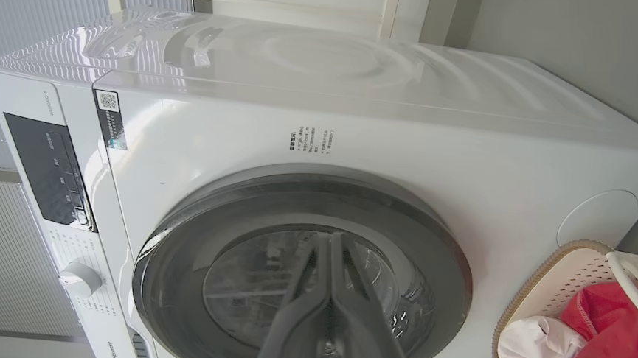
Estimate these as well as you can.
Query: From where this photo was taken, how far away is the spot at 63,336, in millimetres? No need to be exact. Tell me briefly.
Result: 1937 millimeters from the camera.
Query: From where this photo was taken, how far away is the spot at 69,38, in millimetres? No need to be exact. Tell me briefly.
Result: 532 millimeters from the camera.
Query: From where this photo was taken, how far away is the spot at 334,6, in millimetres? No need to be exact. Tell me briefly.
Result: 1330 millimeters from the camera.
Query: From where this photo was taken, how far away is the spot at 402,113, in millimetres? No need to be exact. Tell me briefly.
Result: 425 millimeters from the camera.
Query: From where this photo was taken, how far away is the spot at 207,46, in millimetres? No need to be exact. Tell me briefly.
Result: 595 millimeters from the camera.
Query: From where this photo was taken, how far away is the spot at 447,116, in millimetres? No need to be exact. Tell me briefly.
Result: 432 millimeters from the camera.
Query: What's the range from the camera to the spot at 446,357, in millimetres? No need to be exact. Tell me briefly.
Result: I'd say 632 millimeters.
